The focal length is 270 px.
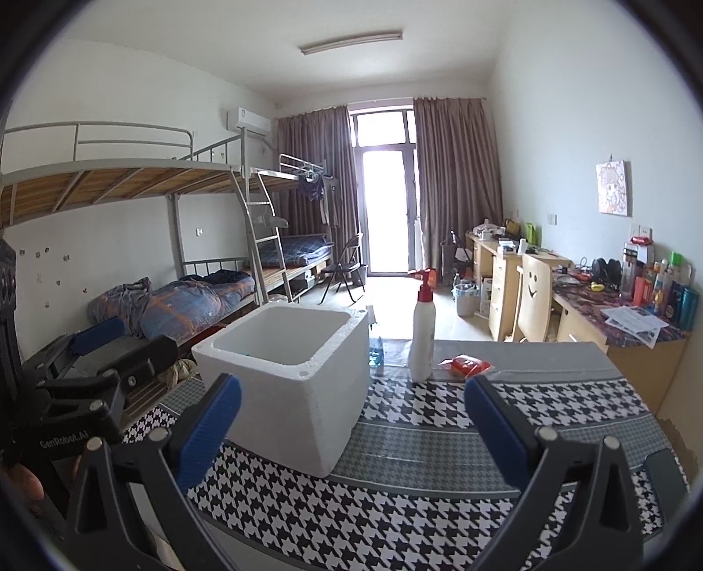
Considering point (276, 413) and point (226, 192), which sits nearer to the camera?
point (276, 413)

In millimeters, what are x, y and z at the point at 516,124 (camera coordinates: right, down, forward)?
(1781, -1882, 2041)

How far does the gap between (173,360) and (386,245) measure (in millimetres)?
3998

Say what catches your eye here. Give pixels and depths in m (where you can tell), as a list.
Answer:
- red soft packet (468, 365): 0.446 m
- blue-liquid bottle (376, 347)
- box (290, 391): 0.229 m
- chair (534, 302): 1.034 m

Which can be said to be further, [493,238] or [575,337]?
[493,238]

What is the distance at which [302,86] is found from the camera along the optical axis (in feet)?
9.919

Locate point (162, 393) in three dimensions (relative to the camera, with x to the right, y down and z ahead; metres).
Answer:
(-1.213, 0.602, 1.334)

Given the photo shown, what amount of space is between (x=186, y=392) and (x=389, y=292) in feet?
10.006

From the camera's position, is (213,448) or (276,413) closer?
(213,448)

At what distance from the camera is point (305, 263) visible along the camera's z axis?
3191 millimetres

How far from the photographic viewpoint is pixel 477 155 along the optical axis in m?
3.053

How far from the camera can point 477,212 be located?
3.312 m

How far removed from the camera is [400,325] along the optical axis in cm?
245.9

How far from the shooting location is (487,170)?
3069 mm

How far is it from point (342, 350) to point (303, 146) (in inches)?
164.73

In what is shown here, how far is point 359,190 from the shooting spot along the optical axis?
12.265 feet

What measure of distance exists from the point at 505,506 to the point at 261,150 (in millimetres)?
4401

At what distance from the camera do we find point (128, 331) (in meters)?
1.293
